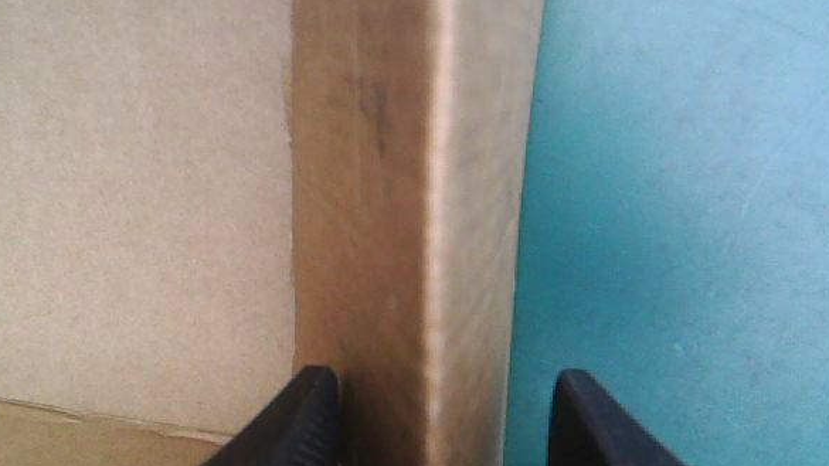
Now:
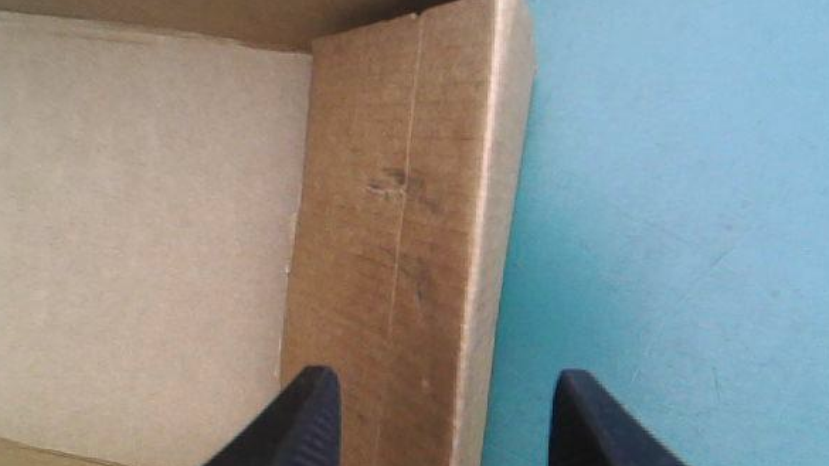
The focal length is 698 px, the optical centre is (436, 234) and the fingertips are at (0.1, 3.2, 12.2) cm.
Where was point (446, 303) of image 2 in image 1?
[405, 156]
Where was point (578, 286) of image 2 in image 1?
[636, 122]
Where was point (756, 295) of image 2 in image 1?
out of view
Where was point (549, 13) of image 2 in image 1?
out of view
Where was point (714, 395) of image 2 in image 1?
out of view
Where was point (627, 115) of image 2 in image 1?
out of view
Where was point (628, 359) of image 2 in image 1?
[716, 221]
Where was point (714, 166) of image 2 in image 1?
out of view
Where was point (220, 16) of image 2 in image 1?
out of view
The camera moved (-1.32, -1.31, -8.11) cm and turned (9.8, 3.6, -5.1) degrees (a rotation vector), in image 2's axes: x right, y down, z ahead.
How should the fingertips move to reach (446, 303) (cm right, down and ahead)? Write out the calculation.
Same point in image 1: (405, 156)
Lens distortion: small
Corrected for the turn = (405, 156) rotated by (-9.8, -3.6, 5.1) degrees = (363, 271)
Shift in x = 363 - 446 = -83 px
Pixels from centre = 363 - 436 = -73 px
Depth = (focal length * move right - pixels from centre * move ahead) / shift = (698 * (-1.32) - (-73) * (-8.11)) / (-83) = (-921.36 - 592.03) / (-83) = -1513.39 / (-83) = 18.2 cm
Right of the camera = (x - centre x) * depth / focal length = (446 - 436) * 18.2 / 698 = 0.3 cm
Down from the camera = (y - centre y) * depth / focal length = (303 - 234) * 18.2 / 698 = 1.8 cm
From the fingertips = (right, down, depth) - fingertips = (0.3, 1.8, 18.2) - (0.1, 3.2, 12.2) = (0.2, -1.4, 6.0) cm
Between the fingers? no
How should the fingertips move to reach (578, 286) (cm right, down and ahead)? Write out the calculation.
Same point in image 1: (636, 122)
Lens distortion: small
Corrected for the turn = (636, 122) rotated by (-9.8, -3.6, 5.1) degrees = (591, 259)
Shift in y = 259 - 286 = -27 px
Pixels from centre = 259 - 234 = 25 px
Depth = (focal length * move down - pixels from centre * move ahead) / shift = (698 * (-1.31) - 25 * (-8.11)) / (-27) = (-914.38 - (-202.75)) / (-27) = -711.63 / (-27) = 26.4 cm
Right of the camera = (x - centre x) * depth / focal length = (578 - 436) * 26.4 / 698 = 5.4 cm
Down from the camera = (y - centre y) * depth / focal length = (286 - 234) * 26.4 / 698 = 2.0 cm
From the fingertips = (right, down, depth) - fingertips = (5.4, 2.0, 26.4) - (0.1, 3.2, 12.2) = (5.3, -1.2, 14.2) cm
Between the fingers? no
